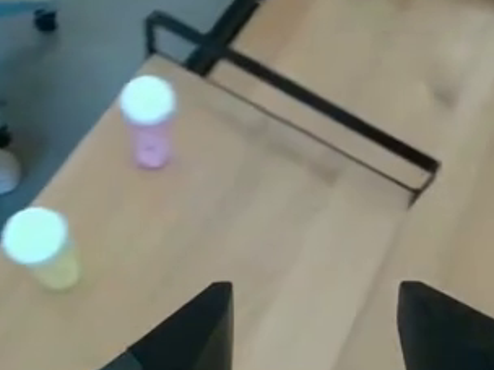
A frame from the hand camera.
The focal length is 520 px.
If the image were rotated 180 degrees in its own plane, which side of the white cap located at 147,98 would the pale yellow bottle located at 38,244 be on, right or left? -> right
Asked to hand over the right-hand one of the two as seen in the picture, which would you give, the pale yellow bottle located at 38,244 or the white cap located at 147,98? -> the white cap
